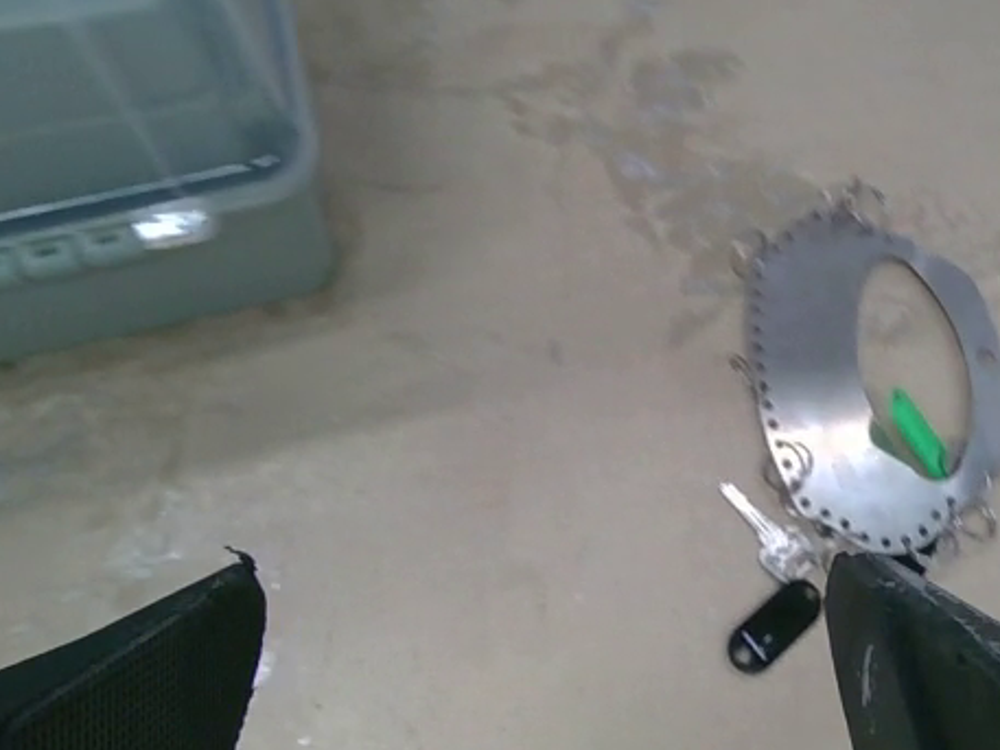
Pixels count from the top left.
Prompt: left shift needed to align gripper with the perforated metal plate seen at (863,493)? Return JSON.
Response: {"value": false}

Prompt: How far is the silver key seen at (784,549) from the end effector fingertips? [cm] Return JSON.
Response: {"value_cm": 27.9}

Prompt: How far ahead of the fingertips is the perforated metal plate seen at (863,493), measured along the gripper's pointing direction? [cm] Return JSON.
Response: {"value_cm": 17.2}

